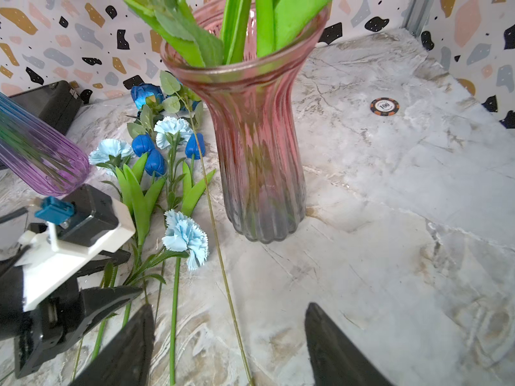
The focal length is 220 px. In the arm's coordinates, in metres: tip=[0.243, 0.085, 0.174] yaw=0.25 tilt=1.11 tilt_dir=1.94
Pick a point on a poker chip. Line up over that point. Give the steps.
Poker chip: at (385, 106)
Going straight down, the gripper lands at: (267, 341)
Error right in the image ~ 0.217 m
Error up in the image ~ 0.295 m
Image right, in the arm's axes = (cos(yaw), sin(yaw)) = (cos(0.25), sin(0.25)) = (0.969, 0.247)
Image up, in the arm's axes = (-sin(yaw), cos(yaw)) = (-0.247, 0.969)
Move = error right * image right + error up * image up = 0.217 * (0.969, 0.247) + 0.295 * (-0.247, 0.969) = (0.137, 0.339) m
Target = tip + move = (0.243, 0.085) + (0.137, 0.339) = (0.380, 0.424) m
Distance to move = sqrt(0.137**2 + 0.339**2) = 0.366 m
Already lined up (within 0.02 m)? 0.366 >= 0.02, so no
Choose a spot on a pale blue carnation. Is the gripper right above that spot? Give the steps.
Pale blue carnation: at (186, 237)
Going straight down, the gripper lands at: (267, 341)
Error right in the image ~ -0.084 m
Error up in the image ~ 0.096 m
Image right, in the arm's axes = (cos(yaw), sin(yaw)) = (cos(0.25), sin(0.25)) = (0.969, 0.247)
Image up, in the arm's axes = (-sin(yaw), cos(yaw)) = (-0.247, 0.969)
Move = error right * image right + error up * image up = -0.084 * (0.969, 0.247) + 0.096 * (-0.247, 0.969) = (-0.105, 0.072) m
Target = tip + move = (0.243, 0.085) + (-0.105, 0.072) = (0.138, 0.157) m
Distance to move = sqrt((-0.105)**2 + 0.072**2) = 0.127 m
Lined up (within 0.02 m)? 0.127 >= 0.02, so no
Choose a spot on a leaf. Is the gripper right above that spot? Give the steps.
Leaf: at (171, 86)
Going straight down, the gripper lands at: (267, 341)
Error right in the image ~ -0.142 m
Error up in the image ~ 0.382 m
Image right, in the arm's axes = (cos(yaw), sin(yaw)) = (cos(0.25), sin(0.25)) = (0.969, 0.247)
Image up, in the arm's axes = (-sin(yaw), cos(yaw)) = (-0.247, 0.969)
Move = error right * image right + error up * image up = -0.142 * (0.969, 0.247) + 0.382 * (-0.247, 0.969) = (-0.232, 0.335) m
Target = tip + move = (0.243, 0.085) + (-0.232, 0.335) = (0.011, 0.420) m
Distance to move = sqrt((-0.232)**2 + 0.335**2) = 0.407 m
Lined up (within 0.02 m)? 0.407 >= 0.02, so no
